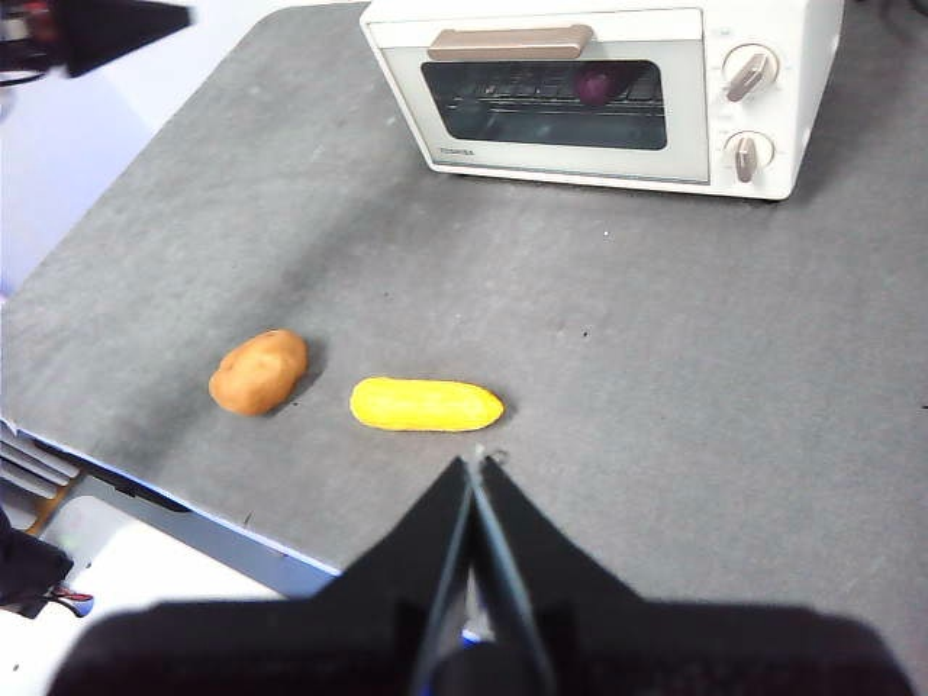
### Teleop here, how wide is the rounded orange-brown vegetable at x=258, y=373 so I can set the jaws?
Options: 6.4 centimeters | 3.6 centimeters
6.4 centimeters

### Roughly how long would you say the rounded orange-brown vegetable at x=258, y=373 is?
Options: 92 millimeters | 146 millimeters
92 millimeters

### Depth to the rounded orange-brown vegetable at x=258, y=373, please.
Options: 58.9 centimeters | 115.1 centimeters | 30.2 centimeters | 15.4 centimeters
58.9 centimeters

